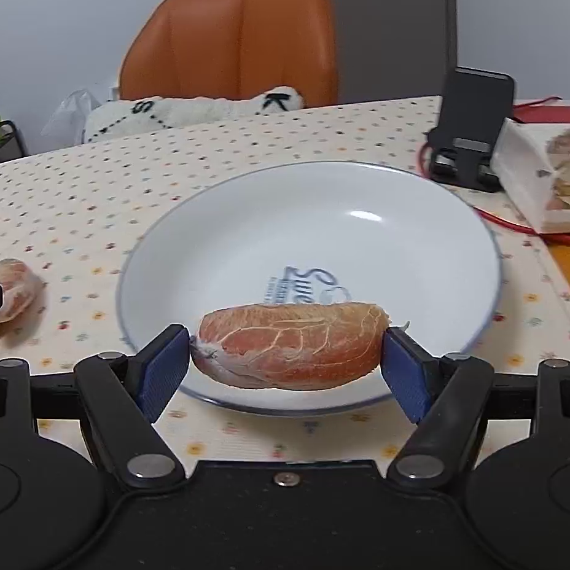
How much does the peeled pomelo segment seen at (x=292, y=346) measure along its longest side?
~0.055 meters

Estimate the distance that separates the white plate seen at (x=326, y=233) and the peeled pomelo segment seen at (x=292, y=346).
~0.181 meters

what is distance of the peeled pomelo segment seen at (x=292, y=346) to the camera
~0.126 meters

